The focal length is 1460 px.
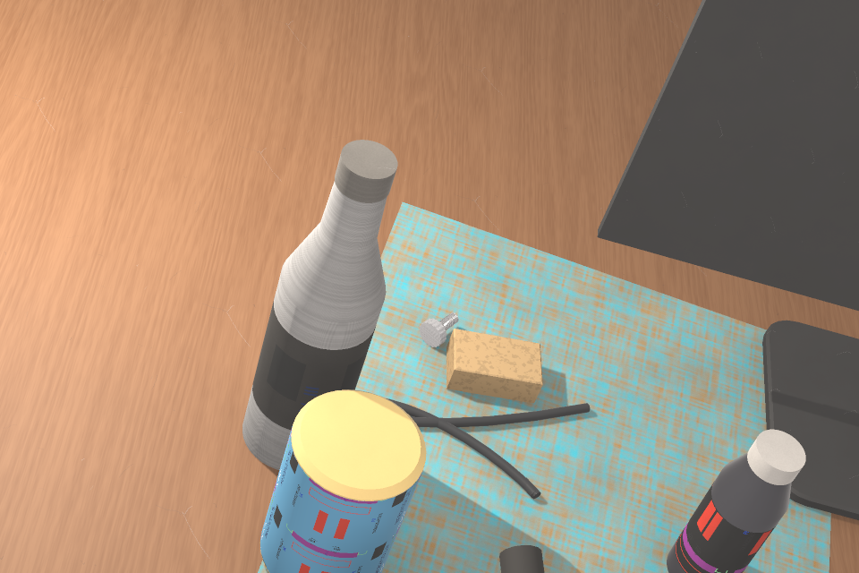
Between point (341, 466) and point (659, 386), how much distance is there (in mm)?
331

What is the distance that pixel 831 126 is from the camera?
0.86 meters

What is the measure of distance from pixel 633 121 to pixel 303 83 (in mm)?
283

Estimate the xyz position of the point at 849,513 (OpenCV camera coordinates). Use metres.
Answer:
(0.280, 0.151, 0.974)

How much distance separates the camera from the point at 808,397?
1.04 meters

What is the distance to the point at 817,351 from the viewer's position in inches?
42.22

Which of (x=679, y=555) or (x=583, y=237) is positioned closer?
(x=679, y=555)

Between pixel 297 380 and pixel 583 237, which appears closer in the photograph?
pixel 297 380

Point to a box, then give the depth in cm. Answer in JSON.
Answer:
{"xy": [494, 366], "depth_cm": 96.5}

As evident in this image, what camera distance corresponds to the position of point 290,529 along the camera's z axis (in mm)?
796

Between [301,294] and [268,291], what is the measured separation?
0.20m

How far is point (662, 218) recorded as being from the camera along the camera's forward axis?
0.93 meters

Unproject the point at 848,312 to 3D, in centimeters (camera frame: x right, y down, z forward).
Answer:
(32.4, 2.0, 112.8)

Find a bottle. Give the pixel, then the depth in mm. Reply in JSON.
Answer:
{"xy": [323, 303], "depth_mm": 792}

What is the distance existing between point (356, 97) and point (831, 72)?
1.432ft

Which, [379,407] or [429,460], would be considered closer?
[379,407]

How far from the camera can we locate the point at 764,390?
104.4 cm

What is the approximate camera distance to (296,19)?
121.4 cm

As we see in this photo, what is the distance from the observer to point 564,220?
1.12 metres
